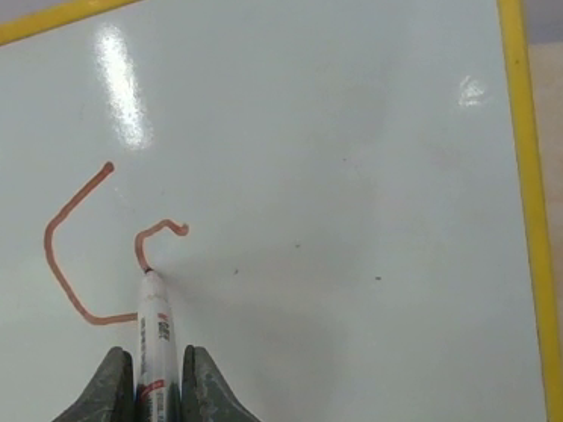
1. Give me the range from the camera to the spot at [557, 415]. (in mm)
223
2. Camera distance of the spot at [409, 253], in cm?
21.0
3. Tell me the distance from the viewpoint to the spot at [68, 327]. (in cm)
22.0
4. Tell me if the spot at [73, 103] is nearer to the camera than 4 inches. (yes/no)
No.
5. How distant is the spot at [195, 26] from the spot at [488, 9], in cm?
8.0
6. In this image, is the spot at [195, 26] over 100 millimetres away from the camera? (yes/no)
Yes.
